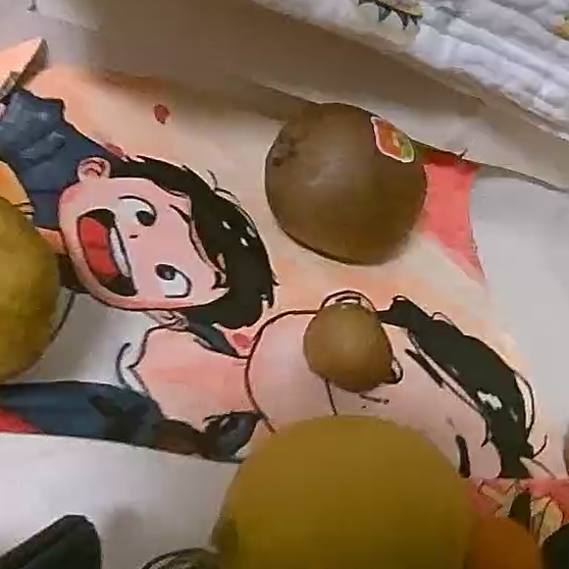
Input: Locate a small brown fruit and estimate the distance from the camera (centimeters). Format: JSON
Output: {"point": [351, 344], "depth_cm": 23.9}
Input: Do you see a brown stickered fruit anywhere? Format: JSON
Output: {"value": true}
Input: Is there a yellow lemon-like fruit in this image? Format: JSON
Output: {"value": true}
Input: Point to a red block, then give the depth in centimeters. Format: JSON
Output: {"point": null, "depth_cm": null}
